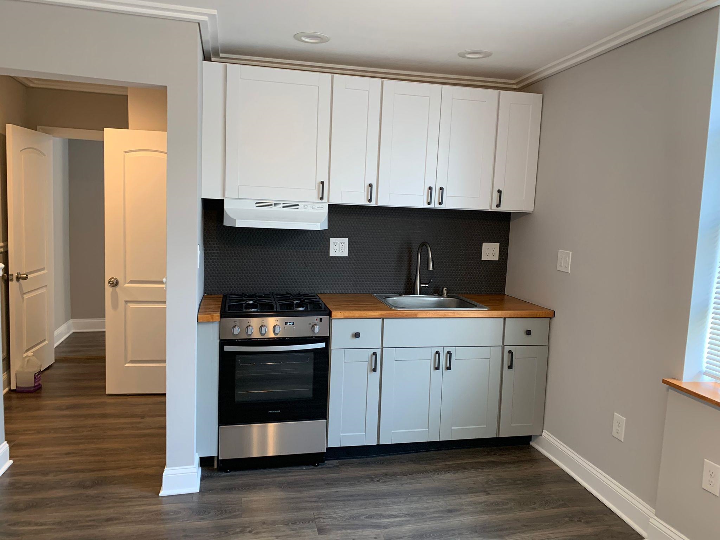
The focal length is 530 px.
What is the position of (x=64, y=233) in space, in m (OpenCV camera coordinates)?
(-3.33, -0.41, 5.96)

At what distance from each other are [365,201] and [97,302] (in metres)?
4.36

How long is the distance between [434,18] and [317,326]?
5.66 feet

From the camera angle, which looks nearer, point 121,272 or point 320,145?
point 320,145

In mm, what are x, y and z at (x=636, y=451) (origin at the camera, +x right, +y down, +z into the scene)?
(1393, 914, 2660)

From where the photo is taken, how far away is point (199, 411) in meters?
2.95

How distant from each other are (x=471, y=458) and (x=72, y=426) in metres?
2.61

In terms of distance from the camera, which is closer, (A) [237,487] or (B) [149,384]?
(A) [237,487]

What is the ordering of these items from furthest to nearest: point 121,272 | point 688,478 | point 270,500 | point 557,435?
point 121,272, point 557,435, point 270,500, point 688,478

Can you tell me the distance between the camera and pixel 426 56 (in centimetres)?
318

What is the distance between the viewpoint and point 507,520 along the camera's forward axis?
2631 millimetres

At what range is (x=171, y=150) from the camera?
2.66 m

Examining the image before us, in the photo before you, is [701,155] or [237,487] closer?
[701,155]

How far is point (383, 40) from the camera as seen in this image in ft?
9.62

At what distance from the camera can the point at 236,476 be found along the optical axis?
2977 millimetres

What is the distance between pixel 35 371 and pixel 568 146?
416cm

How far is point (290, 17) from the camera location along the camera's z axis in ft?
8.63

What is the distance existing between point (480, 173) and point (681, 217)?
131cm

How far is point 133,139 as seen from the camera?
13.1 feet

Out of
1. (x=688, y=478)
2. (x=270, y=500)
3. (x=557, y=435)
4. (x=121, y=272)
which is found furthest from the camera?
(x=121, y=272)

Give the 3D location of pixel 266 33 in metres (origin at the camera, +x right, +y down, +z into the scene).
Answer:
(-0.51, -1.29, 2.87)

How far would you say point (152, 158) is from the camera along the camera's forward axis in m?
4.01

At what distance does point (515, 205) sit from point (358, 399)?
165 cm
